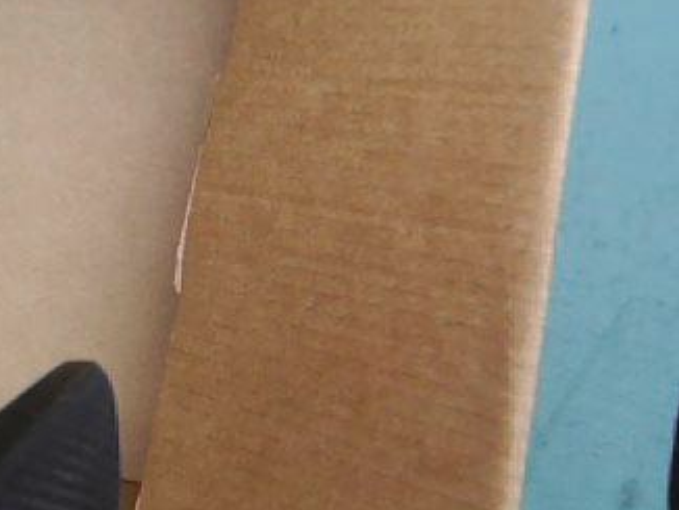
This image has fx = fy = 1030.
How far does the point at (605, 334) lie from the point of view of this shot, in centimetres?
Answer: 32.3 cm.
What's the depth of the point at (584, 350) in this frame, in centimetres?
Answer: 32.2 cm.
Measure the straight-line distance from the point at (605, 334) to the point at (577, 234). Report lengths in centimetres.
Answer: 3.2 cm.
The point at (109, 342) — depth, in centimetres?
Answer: 31.1 cm.
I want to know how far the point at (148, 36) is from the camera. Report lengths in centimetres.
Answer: 31.7 cm.
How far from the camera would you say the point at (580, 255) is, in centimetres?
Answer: 32.4 cm.
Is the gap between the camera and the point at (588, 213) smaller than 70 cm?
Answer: Yes.
